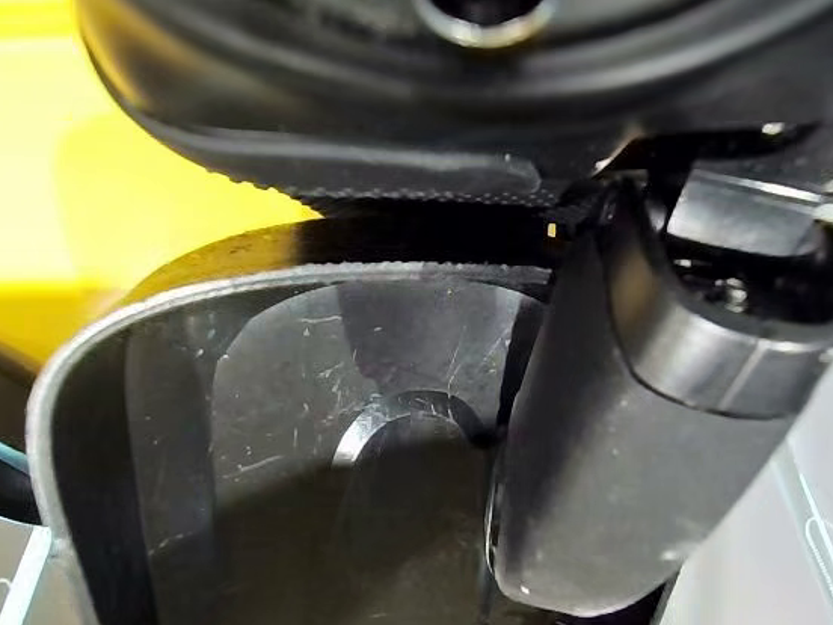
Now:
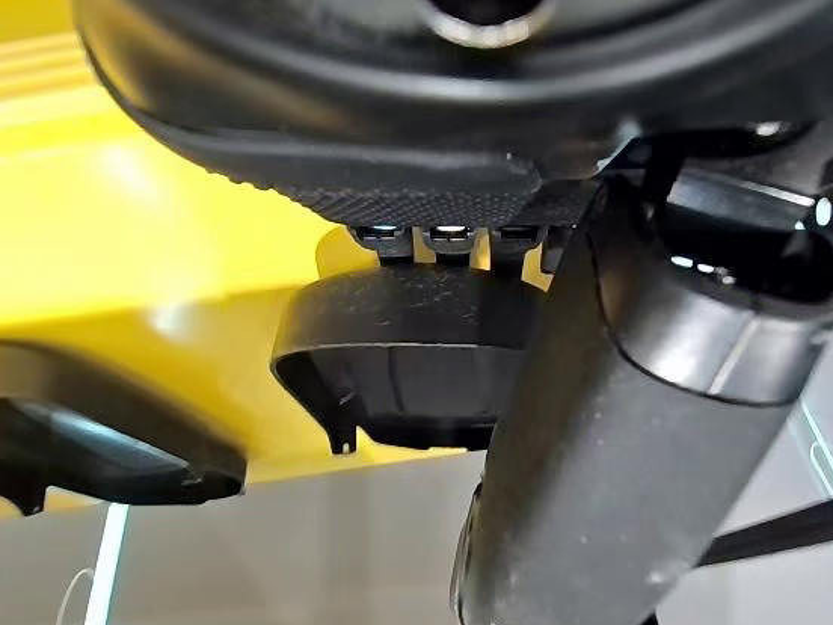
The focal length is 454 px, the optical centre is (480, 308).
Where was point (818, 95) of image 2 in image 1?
on the gripper
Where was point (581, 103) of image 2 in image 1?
on the gripper
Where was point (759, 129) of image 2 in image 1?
on the gripper
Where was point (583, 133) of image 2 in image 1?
on the gripper
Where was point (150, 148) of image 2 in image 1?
[55, 93]
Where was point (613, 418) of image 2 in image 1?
on the gripper
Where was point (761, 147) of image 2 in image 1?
on the gripper
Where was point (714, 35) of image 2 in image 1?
on the gripper
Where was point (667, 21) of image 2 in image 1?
on the gripper
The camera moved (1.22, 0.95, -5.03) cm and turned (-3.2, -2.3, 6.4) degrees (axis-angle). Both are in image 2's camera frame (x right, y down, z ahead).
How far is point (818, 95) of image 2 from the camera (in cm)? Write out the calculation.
Match in image 1: it moves with the camera, so can't triangulate
Depth ≈ 5.0 cm
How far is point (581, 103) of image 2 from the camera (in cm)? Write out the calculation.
Match in image 1: it moves with the camera, so can't triangulate
Depth ≈ 5.2 cm
